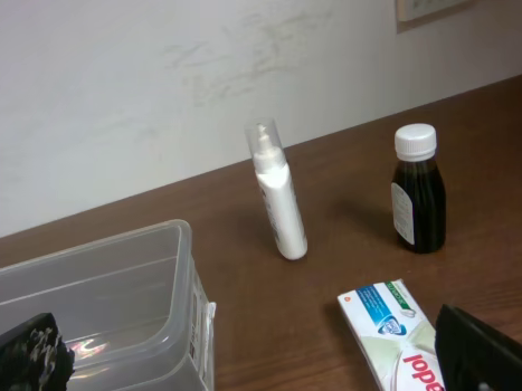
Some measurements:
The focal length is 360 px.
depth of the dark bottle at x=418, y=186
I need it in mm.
299 millimeters
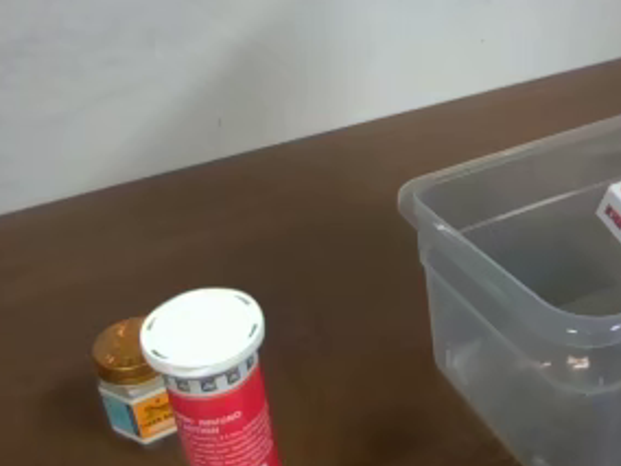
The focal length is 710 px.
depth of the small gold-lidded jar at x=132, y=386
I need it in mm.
331 millimeters
